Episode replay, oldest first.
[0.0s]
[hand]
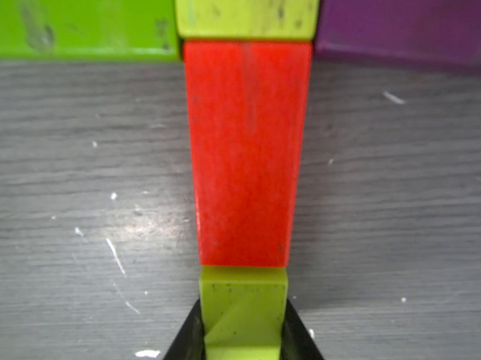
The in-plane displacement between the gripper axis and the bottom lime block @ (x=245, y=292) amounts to 0.1 centimeters to the left and 2.7 centimeters up.
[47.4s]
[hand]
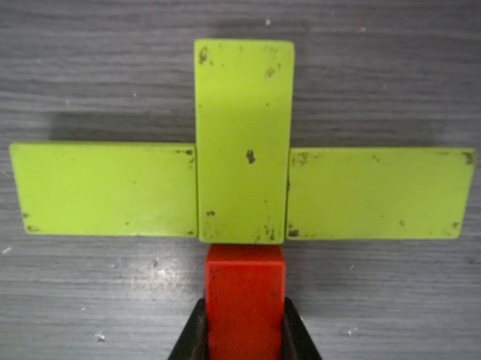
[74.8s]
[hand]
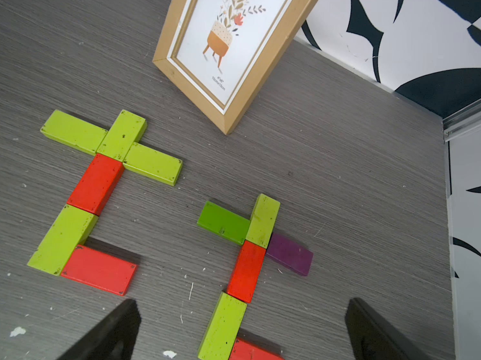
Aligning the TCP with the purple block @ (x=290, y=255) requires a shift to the right.
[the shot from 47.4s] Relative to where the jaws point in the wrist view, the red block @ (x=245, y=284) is 2.5 centimeters up.
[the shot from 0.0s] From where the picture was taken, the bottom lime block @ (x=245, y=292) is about 7.1 centimeters away.
